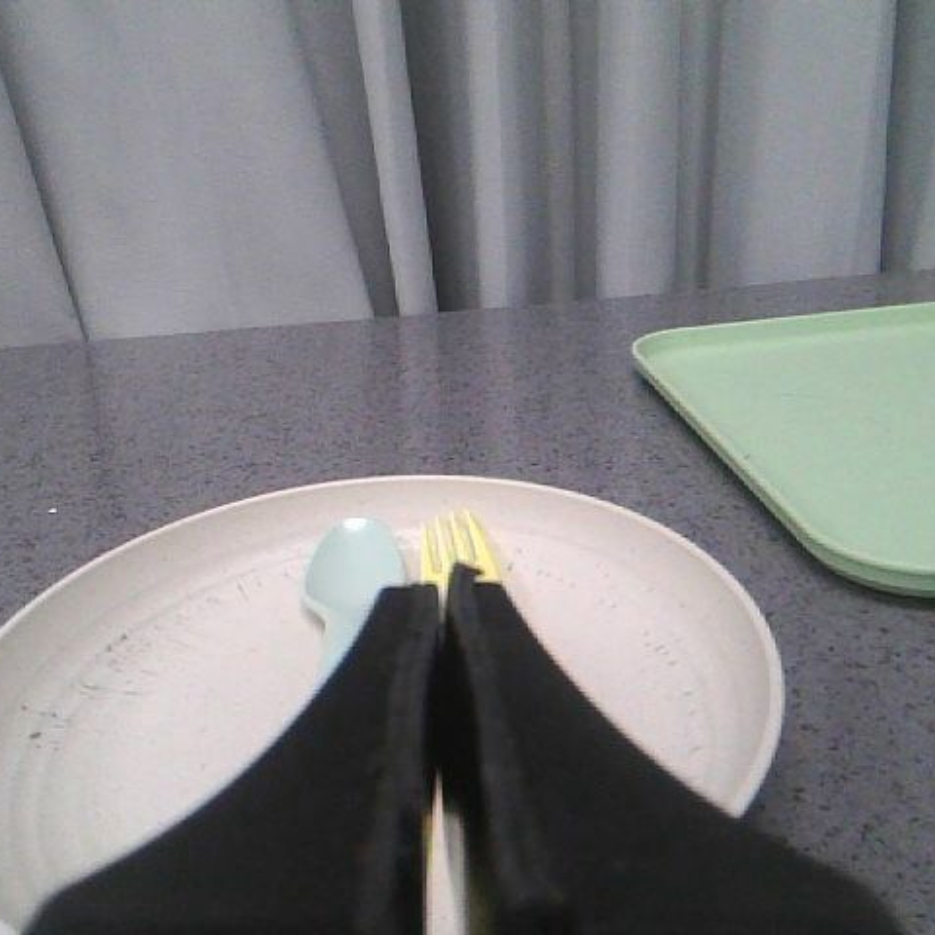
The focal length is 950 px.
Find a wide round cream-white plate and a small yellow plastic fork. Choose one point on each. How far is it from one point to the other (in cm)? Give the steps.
Wide round cream-white plate: pixel (673, 606), depth ≈ 27.0 cm
Small yellow plastic fork: pixel (458, 544), depth ≈ 31.4 cm
Difference across the image ≈ 6.1 cm
Depth difference = 31.4 − 27.0 = 4.4 cm
Distance = √(difference across the image² + depth difference²) = √(6.1² + 4.4²) = 7.5 cm
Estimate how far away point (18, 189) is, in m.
0.595
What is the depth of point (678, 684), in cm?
25.0
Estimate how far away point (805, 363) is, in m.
0.484
